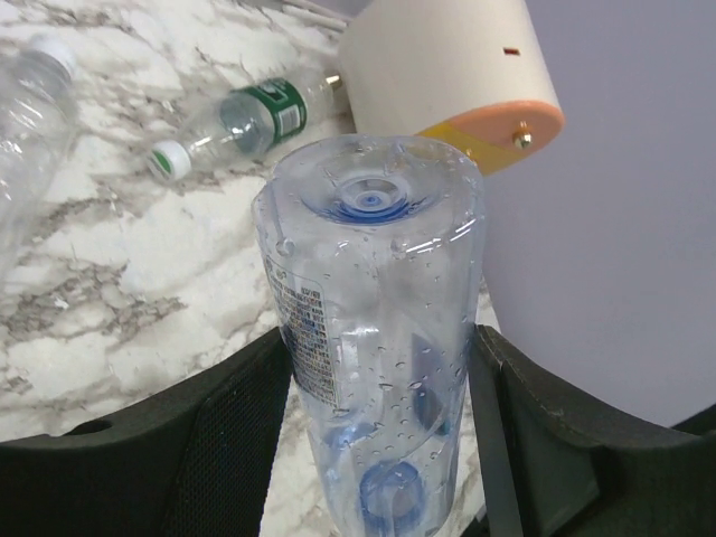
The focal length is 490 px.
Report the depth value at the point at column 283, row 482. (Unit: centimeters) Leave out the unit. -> 44
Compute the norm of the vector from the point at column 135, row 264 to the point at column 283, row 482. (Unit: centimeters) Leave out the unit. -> 23
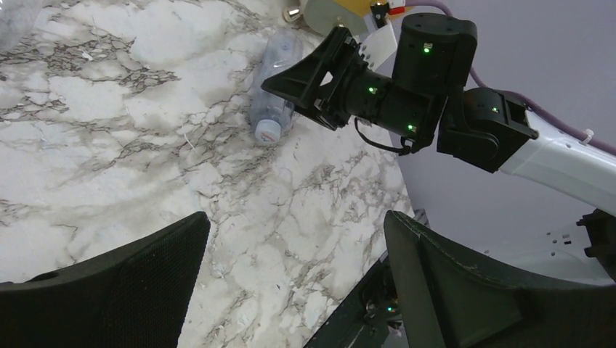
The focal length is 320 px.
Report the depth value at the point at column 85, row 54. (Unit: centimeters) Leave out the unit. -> 29
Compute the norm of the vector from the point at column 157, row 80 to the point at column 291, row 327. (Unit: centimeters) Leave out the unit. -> 34
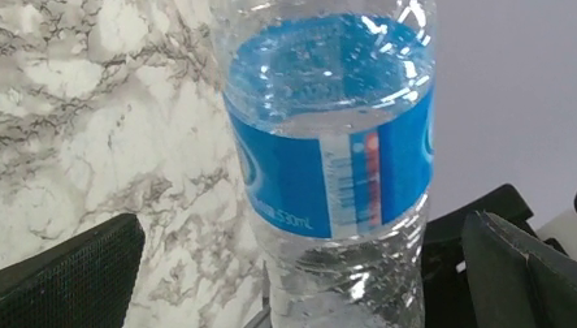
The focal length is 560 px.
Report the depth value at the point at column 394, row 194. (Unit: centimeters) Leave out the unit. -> 16
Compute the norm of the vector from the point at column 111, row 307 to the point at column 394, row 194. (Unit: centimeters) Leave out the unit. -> 8
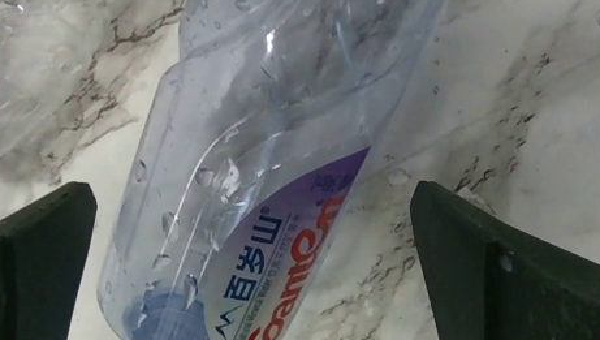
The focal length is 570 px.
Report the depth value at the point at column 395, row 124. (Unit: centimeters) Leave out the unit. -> 16
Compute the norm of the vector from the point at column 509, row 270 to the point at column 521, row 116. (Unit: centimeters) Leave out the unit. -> 7
